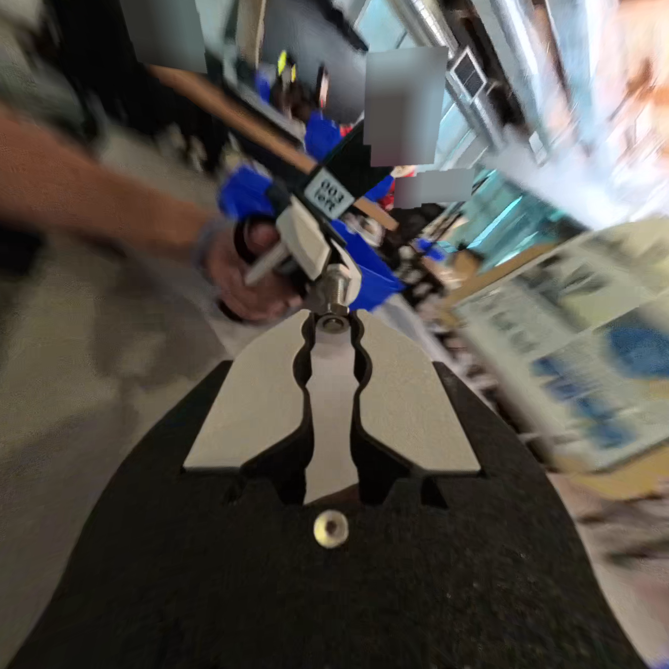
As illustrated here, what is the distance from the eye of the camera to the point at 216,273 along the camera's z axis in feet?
0.869

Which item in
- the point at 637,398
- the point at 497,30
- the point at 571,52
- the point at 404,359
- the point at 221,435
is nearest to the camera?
the point at 221,435

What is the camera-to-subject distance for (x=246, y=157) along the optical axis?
715mm

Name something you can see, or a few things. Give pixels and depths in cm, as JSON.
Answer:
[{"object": "small silver hex nut", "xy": [339, 309], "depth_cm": 13.3}]

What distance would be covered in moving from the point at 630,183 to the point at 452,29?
328.7 cm

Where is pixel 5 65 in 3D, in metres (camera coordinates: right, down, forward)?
(-0.939, -0.768, 0.802)

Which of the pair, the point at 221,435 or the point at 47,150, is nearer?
the point at 221,435

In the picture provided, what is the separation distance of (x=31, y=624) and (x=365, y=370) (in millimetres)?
173

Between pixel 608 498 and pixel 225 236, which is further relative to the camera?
pixel 608 498

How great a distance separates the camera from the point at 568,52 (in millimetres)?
2668

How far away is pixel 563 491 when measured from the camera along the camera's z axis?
1.359 metres

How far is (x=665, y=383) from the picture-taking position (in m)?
0.337

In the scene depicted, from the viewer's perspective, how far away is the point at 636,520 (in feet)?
6.305

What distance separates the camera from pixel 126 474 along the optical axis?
0.200ft

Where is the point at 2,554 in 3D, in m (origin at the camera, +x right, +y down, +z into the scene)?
(-0.144, 0.096, 0.122)

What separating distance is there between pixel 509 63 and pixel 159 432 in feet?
15.919

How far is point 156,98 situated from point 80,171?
0.882m

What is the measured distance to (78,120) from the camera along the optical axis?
0.521m
